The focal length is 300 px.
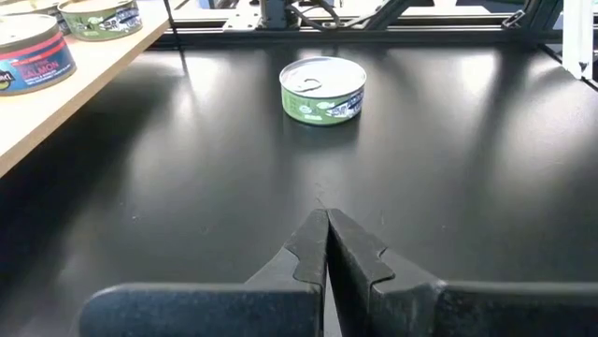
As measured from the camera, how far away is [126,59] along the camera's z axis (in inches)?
13.27

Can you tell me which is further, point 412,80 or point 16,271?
point 412,80

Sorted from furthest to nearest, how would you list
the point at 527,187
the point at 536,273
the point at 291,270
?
the point at 527,187, the point at 536,273, the point at 291,270

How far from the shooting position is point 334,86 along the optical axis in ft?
0.943

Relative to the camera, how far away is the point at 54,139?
0.952ft

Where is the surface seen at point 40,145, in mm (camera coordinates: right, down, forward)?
(-248, -25, 285)

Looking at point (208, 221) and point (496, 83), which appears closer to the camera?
point (208, 221)

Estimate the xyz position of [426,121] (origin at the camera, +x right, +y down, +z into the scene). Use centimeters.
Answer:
(12.2, -4.9, 29.4)

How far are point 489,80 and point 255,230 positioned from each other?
1.057 ft

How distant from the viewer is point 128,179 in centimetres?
24.8

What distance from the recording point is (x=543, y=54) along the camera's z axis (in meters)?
0.394

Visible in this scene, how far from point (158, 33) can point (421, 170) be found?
37.6cm

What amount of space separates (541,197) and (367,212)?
130 millimetres

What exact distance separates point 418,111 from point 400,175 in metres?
0.099

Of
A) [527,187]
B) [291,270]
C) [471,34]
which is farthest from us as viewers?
[471,34]

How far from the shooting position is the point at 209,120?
1.006 ft

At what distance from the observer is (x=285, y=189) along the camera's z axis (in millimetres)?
234

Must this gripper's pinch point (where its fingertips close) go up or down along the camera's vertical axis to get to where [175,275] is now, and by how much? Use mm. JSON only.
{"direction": "down", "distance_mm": 45}

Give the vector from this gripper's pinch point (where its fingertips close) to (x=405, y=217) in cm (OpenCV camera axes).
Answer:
(6.3, 1.3, 10.2)

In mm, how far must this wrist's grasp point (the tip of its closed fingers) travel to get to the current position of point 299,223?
103

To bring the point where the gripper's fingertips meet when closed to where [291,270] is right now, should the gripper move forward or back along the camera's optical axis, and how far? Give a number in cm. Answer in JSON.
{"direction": "back", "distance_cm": 4.7}

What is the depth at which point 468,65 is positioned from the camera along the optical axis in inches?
14.87

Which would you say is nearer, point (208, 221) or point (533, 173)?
point (208, 221)

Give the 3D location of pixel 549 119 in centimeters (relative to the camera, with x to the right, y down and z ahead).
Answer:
(24.2, -5.1, 29.1)

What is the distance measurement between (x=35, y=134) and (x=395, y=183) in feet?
0.929

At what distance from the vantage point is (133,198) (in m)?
0.231

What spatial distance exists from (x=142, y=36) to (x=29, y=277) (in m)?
0.301
